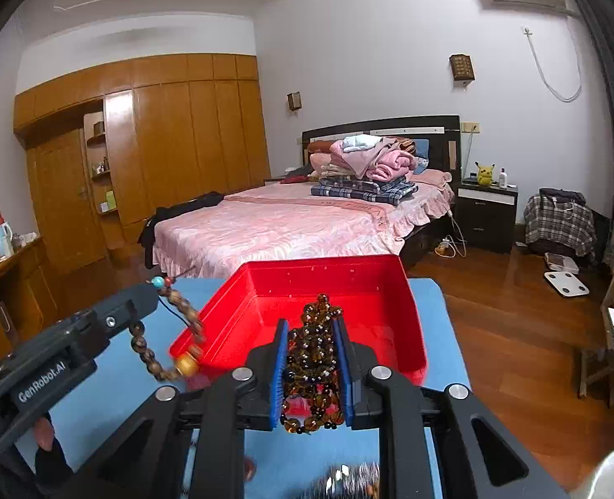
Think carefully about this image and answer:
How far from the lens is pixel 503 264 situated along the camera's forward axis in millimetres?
1339

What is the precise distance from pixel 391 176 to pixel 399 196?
10.8 cm

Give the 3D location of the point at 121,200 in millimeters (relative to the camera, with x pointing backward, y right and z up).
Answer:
(-2376, -2163, 596)

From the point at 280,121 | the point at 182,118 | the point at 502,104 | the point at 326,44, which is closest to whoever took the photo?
the point at 502,104

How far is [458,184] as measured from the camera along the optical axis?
5.468 feet

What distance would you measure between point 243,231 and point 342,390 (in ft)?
3.156

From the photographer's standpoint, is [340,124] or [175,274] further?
[340,124]

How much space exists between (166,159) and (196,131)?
53.3 cm

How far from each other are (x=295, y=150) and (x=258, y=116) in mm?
886

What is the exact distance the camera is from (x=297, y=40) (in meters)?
2.501

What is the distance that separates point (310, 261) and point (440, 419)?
0.334m

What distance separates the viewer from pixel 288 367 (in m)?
0.097

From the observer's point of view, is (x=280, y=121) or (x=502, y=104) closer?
(x=502, y=104)

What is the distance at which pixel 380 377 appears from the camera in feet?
0.238

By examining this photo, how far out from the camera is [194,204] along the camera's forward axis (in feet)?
5.776

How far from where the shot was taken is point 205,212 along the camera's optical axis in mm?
1585

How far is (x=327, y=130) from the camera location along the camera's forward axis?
107.41 inches

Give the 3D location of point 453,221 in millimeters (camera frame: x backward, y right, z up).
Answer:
(-1662, 1073, 218)

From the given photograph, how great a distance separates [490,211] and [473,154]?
23.73 inches

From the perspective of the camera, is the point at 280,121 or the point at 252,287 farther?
the point at 280,121

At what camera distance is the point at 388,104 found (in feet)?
6.938

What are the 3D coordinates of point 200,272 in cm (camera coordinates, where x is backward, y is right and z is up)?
(-87.3, -38.9, -8.1)

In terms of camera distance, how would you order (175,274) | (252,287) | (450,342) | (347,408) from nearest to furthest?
1. (347,408)
2. (450,342)
3. (252,287)
4. (175,274)
